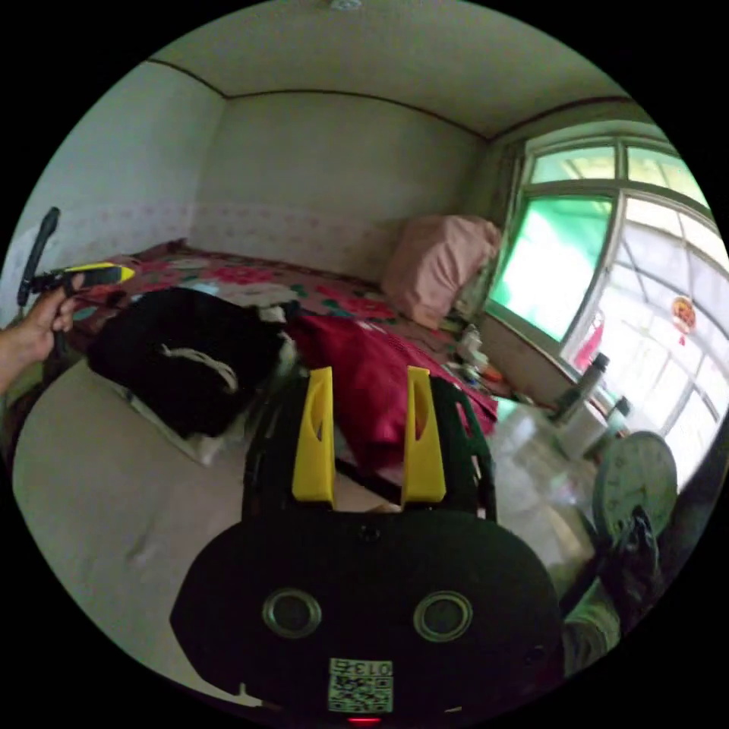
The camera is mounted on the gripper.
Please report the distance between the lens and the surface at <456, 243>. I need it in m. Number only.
1.19
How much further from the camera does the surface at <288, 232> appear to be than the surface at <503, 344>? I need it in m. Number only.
0.48
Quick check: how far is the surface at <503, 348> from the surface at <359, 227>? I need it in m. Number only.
1.50
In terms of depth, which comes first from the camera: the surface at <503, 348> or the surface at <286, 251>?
surface at <503, 348>
